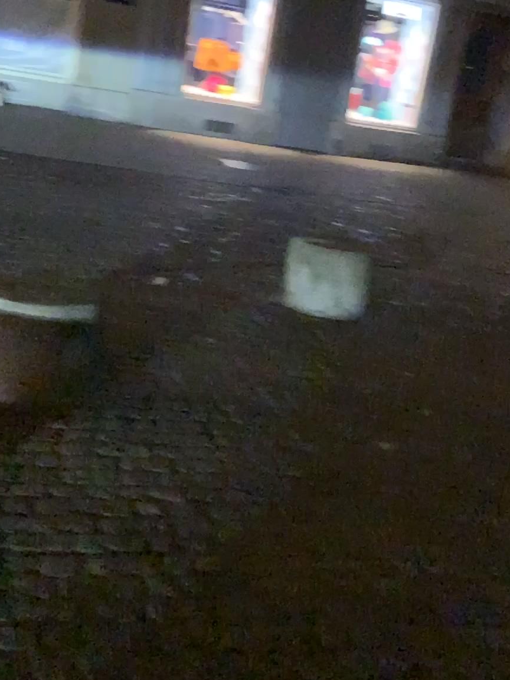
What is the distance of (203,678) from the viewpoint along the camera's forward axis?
2107mm

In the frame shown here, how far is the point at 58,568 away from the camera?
8.03ft

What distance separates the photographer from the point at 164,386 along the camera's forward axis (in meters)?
3.83

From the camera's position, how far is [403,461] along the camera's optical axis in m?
3.46

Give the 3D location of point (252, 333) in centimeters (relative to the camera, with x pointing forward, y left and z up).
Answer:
(470, 1, 3)

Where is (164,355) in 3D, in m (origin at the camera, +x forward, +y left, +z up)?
(4.18, 0.40, -0.07)

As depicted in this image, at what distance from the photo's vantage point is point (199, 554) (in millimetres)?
2605

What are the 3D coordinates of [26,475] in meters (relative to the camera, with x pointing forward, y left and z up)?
(2.93, 0.70, -0.41)

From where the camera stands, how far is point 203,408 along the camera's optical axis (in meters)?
3.66

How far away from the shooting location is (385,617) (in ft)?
8.02

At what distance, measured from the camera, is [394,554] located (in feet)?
9.09

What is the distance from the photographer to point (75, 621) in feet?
7.35
